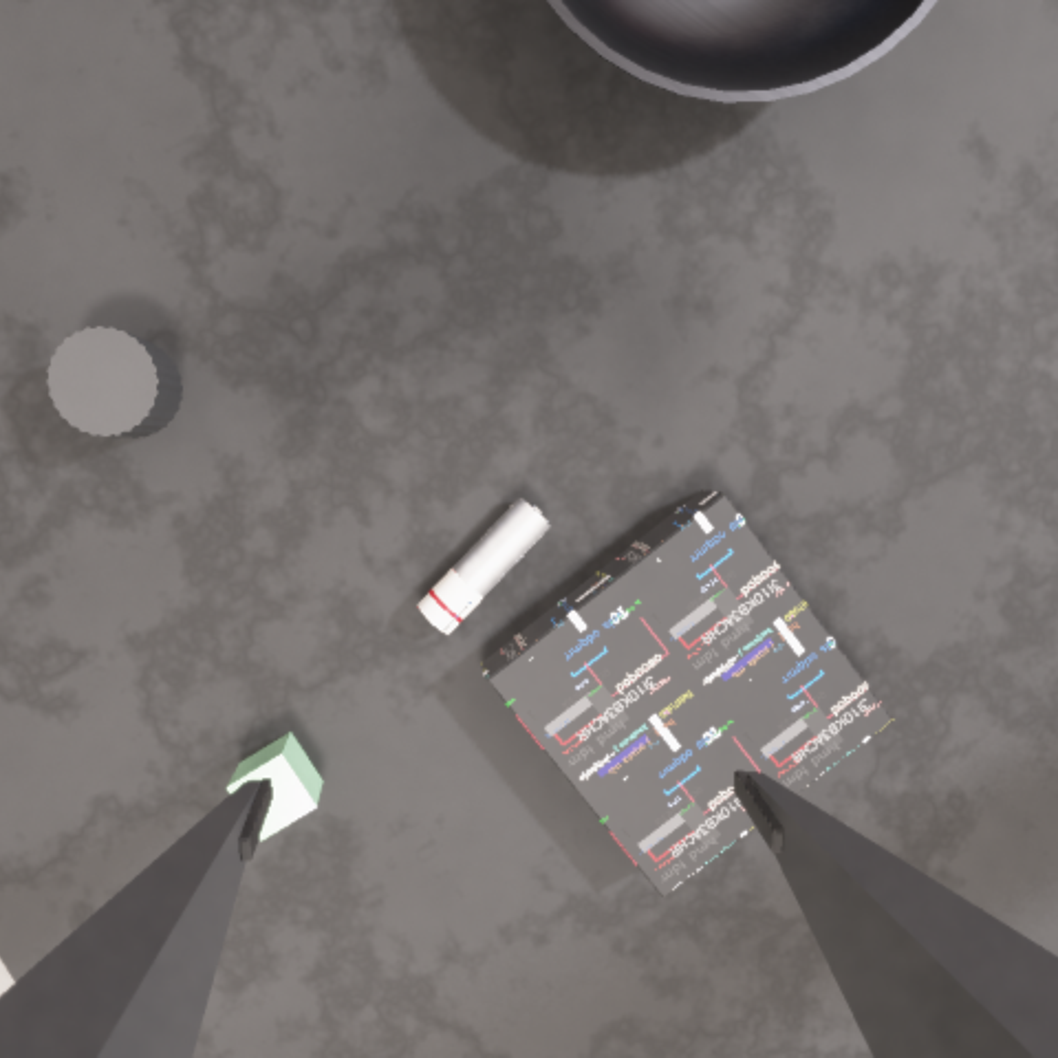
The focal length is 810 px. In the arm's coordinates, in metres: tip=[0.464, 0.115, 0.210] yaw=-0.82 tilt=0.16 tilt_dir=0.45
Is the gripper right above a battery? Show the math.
Battery: at (483, 565)
Going straight down, the gripper lands at: (456, 626)
Offset right in the picture ≈ 0.008 m
Offset up in the picture ≈ 0.024 m
Picture right, in the arm's axes = (cos(yaw), sin(yaw)) = (cos(-0.82), sin(-0.82)) = (0.682, -0.731)
Picture up, in the arm's axes = (-sin(yaw), cos(yaw)) = (0.731, 0.682)
Move = offset right × picture right + offset up × picture up = 0.008 × (0.682, -0.731) + 0.024 × (0.731, 0.682) = (0.023, 0.011) m
Target = tip + move = (0.464, 0.115) + (0.023, 0.011) = (0.487, 0.126) m
Length of the move = √(0.023² + 0.011²) = 0.025 m
Lined up (within 0.02 m)? 0.025 ≥ 0.02, so no
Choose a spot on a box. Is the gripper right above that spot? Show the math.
Box: at (684, 688)
Going straight down, the gripper lands at: (456, 626)
Offset right in the picture ≈ 0.073 m
Offset up in the picture ≈ -0.017 m
Picture right, in the arm's axes = (cos(yaw), sin(yaw)) = (cos(-0.82), sin(-0.82)) = (0.682, -0.731)
Picture up, in the arm's axes = (-sin(yaw), cos(yaw)) = (0.731, 0.682)
Move = offset right × picture right + offset up × picture up = 0.073 × (0.682, -0.731) + (-0.017) × (0.731, 0.682) = (0.037, -0.065) m
Target = tip + move = (0.464, 0.115) + (0.037, -0.065) = (0.501, 0.050) m
Length of the move = √(0.037² + (-0.065)²) = 0.075 m
Lined up (within 0.02 m)? 0.075 ≥ 0.02, so no
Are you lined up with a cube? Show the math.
Cube: at (287, 776)
Going straight down, the gripper lands at: (456, 626)
Offset right in the picture ≈ -0.055 m
Offset up in the picture ≈ -0.043 m
Picture right, in the arm's axes = (cos(yaw), sin(yaw)) = (cos(-0.82), sin(-0.82)) = (0.682, -0.731)
Picture up, in the arm's axes = (-sin(yaw), cos(yaw)) = (0.731, 0.682)
Move = offset right × picture right + offset up × picture up = -0.055 × (0.682, -0.731) + (-0.043) × (0.731, 0.682) = (-0.069, 0.011) m
Target = tip + move = (0.464, 0.115) + (-0.069, 0.011) = (0.395, 0.126) m
Length of the move = √((-0.069)² + 0.011²) = 0.070 m
Lined up (within 0.02 m)? 0.070 ≥ 0.02, so no
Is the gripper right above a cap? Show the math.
Cap: at (113, 384)
Going straight down, the gripper lands at: (456, 626)
Offset right in the picture ≈ -0.102 m
Offset up in the picture ≈ 0.081 m
Picture right, in the arm's axes = (cos(yaw), sin(yaw)) = (cos(-0.82), sin(-0.82)) = (0.682, -0.731)
Picture up, in the arm's axes = (-sin(yaw), cos(yaw)) = (0.731, 0.682)
Move = offset right × picture right + offset up × picture up = -0.102 × (0.682, -0.731) + 0.081 × (0.731, 0.682) = (-0.010, 0.130) m
Target = tip + move = (0.464, 0.115) + (-0.010, 0.130) = (0.454, 0.245) m
Length of the move = √((-0.010)² + 0.130²) = 0.130 m
Lined up (within 0.02 m)? 0.130 ≥ 0.02, so no
